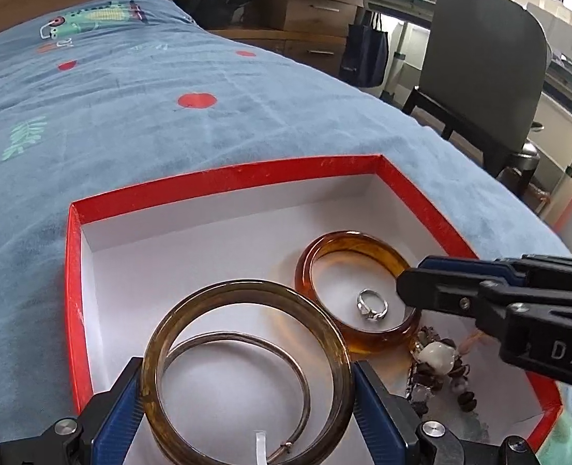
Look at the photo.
(1) Camera-to-point (196, 221) range (inches)?
Solution: 7.2 in
(2) point (295, 54) or point (76, 293) nearer to camera
Solution: Point (76, 293)
(3) How far into the scene is point (150, 416), counting from the camera (inches)?
Solution: 3.2 in
(4) What's the straight distance from point (76, 293) over to point (181, 431) (inches)?
Solution: 2.9 in
(5) If I'm looking through this camera, how far away is point (355, 461) (inches)?
Solution: 4.3 in
(6) In three-dimensional space, how far apart are point (355, 461) and point (376, 66) (inches)?
Solution: 67.5 in
(7) How far is point (376, 66) from where the picture was taken (inches)?
Solution: 57.1 in
